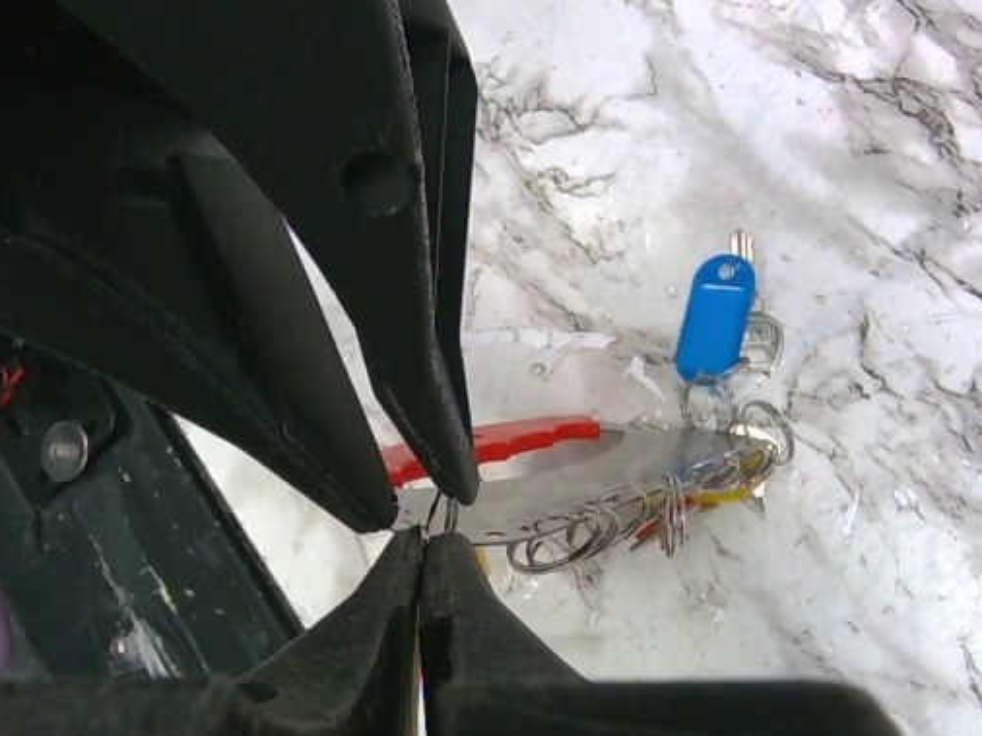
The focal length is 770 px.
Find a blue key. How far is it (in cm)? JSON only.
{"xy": [724, 284], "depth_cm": 25.8}
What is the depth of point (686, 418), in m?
0.278
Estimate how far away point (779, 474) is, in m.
0.266
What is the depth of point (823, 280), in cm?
26.7
